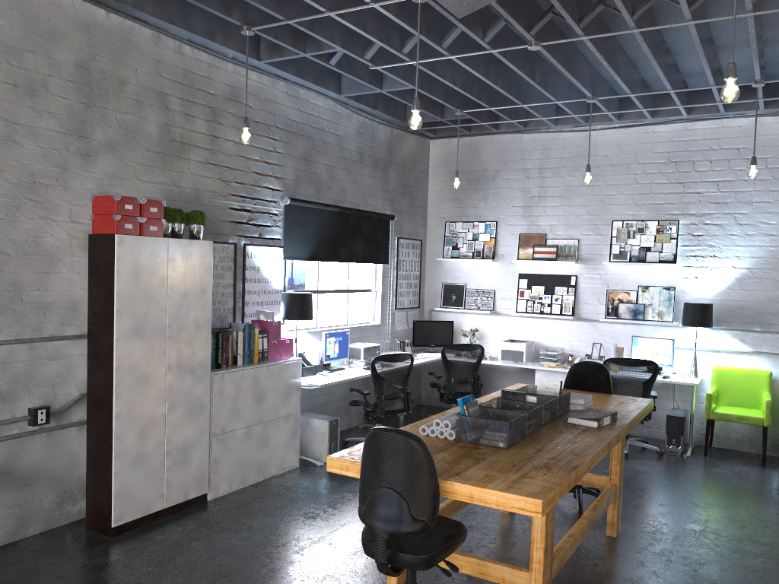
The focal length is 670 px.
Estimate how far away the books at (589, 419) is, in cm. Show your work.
Edges: (568, 415), (616, 420)
Real span ≈ 31.6 cm
Apparent span = √((616 - 568)² + (420 - 415)²) = 48 px
Distance = focal length × real span / apparent span = 670 × 31.6 / 48 = 441.1 cm
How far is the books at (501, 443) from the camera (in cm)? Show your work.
Edges: (479, 438), (519, 441)
Real span ≈ 22.3 cm
Apparent span = √((519 - 479)² + (441 - 438)²) = 40 px
Distance = focal length × real span / apparent span = 670 × 22.3 / 40 = 373.5 cm
